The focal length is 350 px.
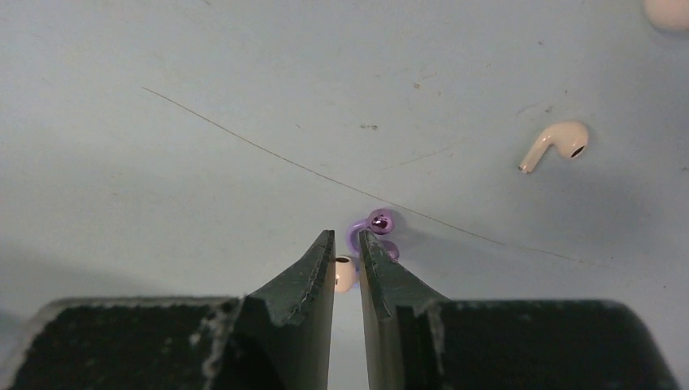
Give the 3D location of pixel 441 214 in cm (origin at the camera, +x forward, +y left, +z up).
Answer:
(17.7, -4.8, -0.9)

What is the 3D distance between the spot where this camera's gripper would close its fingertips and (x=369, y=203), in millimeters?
28

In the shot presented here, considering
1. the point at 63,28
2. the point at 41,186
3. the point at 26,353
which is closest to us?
the point at 26,353

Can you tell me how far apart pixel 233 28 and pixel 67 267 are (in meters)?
0.14

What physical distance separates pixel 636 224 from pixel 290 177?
19.2 cm

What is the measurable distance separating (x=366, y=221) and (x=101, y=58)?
0.427 feet

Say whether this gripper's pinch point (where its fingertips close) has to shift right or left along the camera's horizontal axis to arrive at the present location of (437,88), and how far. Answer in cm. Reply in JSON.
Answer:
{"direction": "right", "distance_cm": 3.9}

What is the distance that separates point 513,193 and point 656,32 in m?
0.09

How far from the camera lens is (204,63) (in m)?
0.14

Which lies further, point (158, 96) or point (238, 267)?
point (238, 267)

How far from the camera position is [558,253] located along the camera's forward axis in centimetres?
19.6

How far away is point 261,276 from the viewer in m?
0.18

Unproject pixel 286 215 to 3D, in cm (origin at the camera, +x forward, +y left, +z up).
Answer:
(16.9, 2.9, -0.9)

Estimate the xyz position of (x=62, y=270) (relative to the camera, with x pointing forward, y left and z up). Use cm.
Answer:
(17.0, 14.0, -3.7)

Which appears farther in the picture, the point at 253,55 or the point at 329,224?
the point at 329,224

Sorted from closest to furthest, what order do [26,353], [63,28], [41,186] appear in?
1. [26,353]
2. [63,28]
3. [41,186]

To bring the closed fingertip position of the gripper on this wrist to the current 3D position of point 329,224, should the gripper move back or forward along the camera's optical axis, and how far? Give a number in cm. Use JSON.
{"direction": "forward", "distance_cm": 2.4}

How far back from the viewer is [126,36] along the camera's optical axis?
0.429ft

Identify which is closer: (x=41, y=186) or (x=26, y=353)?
(x=26, y=353)

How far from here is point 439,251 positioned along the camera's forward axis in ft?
0.61

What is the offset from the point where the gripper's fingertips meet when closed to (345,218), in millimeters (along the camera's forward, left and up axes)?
(24, 0, 6)

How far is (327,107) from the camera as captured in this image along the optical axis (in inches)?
5.88

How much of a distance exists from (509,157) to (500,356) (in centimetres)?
15.5

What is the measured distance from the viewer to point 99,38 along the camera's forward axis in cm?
13.0

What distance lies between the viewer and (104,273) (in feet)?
0.57

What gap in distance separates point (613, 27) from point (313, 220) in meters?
0.16

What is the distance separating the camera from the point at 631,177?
180 millimetres
